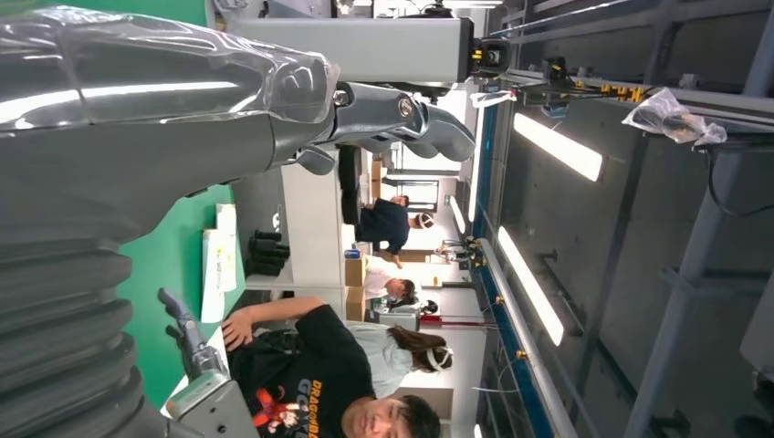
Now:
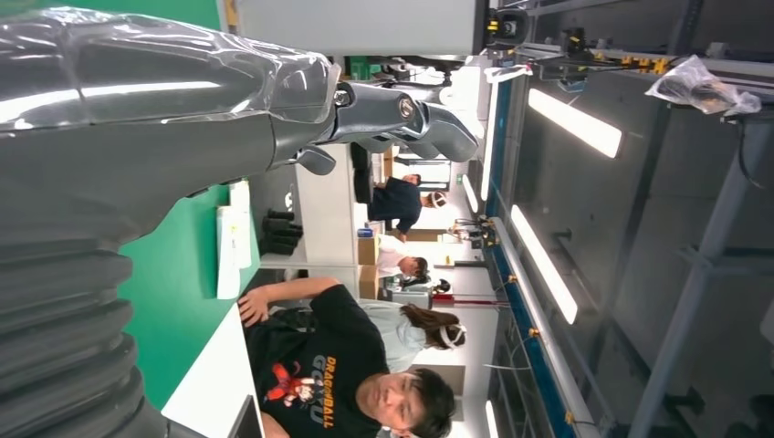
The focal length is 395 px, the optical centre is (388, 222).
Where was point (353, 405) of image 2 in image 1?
[339, 431]
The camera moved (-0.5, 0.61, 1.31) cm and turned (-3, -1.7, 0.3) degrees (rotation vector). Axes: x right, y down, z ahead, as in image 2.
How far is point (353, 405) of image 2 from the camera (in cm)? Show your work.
Match in image 1: (339, 431)
Lens distortion: small
With the camera's turn undone = (339, 431) rotated by (3, 1.7, -0.3) degrees = (353, 405)
Parallax in x = 353 - 353 = 0 px, too small to triangulate
Estimated depth ≈ 118.3 cm
